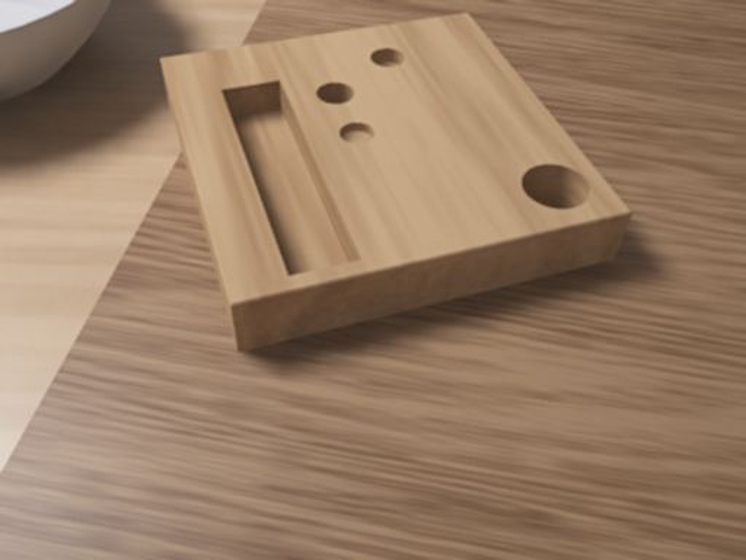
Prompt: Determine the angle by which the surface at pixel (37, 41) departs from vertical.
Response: 24 deg

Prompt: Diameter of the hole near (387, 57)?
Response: 0.5 inches

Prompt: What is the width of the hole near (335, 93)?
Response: 0.5 inches

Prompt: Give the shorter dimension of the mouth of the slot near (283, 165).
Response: 0.8 inches

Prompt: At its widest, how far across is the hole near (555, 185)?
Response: 0.8 inches

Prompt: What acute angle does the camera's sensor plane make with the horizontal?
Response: 42 deg

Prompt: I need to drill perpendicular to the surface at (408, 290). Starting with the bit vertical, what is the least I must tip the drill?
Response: 90 deg

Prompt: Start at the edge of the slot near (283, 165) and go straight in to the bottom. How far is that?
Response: 0.5 inches

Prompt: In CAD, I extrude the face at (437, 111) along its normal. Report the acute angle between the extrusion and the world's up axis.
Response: 0 deg

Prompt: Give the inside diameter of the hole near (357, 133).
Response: 0.5 inches

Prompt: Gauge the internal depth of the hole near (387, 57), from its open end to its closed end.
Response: 0.2 inches

